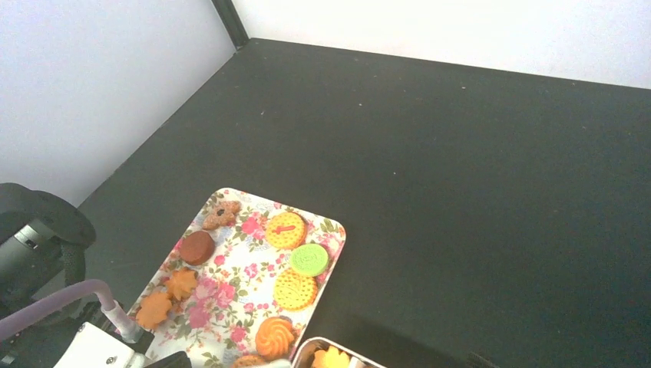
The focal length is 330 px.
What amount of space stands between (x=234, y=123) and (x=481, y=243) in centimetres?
43.3

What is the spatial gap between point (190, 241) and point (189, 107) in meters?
0.329

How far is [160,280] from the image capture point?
1.373ft

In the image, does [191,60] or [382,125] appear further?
[191,60]

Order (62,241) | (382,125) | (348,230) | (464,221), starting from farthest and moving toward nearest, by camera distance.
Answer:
(382,125)
(348,230)
(464,221)
(62,241)

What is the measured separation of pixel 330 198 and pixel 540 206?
0.240m

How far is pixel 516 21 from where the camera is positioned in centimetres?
44.8

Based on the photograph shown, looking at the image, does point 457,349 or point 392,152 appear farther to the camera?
point 392,152

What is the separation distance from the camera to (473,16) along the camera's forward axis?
1.553 ft

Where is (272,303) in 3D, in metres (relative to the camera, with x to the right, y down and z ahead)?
(-0.055, 0.132, 0.370)

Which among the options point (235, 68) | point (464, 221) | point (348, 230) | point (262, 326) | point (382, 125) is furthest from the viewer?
point (235, 68)

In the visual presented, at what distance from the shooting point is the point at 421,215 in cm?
38.8

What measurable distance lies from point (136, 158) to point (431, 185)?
0.511 m

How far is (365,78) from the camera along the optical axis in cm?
56.2

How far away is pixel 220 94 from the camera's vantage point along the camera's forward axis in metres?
0.649

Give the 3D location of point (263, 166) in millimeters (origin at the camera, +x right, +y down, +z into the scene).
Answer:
(-87, -27, 501)

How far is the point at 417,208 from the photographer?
39.5 cm

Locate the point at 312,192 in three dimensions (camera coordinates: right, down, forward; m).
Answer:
(-0.013, 0.011, 0.449)

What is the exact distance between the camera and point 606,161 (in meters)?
0.370

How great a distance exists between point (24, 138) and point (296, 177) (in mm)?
451

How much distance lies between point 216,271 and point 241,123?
27.3cm

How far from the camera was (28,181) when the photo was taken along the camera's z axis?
550mm

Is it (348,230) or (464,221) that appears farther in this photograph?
(348,230)
